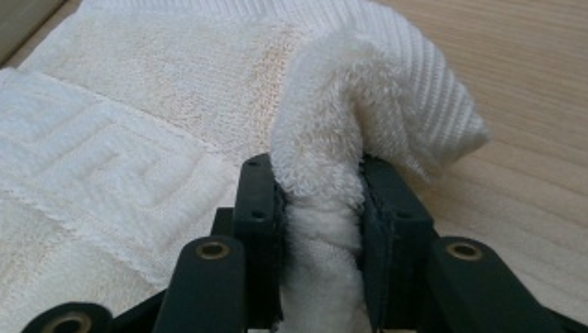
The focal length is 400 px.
Q: delta depth pixel column 32, row 47 vs pixel column 546, row 28?
[a] 5.4 centimeters [b] 13.9 centimeters [c] 8.7 centimeters
A: c
Q: Please tell me the depth of pixel column 563, row 130 as seen from the camera.
[a] 12.6 centimeters [b] 21.3 centimeters [c] 61.1 centimeters [d] 36.0 centimeters
A: a
Q: which is nearer, pixel column 575, row 235 or pixel column 542, row 6
[a] pixel column 542, row 6 [b] pixel column 575, row 235
A: b
Q: How much distance separates the camera from pixel column 563, row 23?
[a] 14.3 centimeters [b] 6.7 centimeters
A: a
Q: How far away does pixel column 492, row 126 sit from the point where this was shot?
[a] 13.2 centimeters [b] 20.1 centimeters [c] 30.5 centimeters
A: a
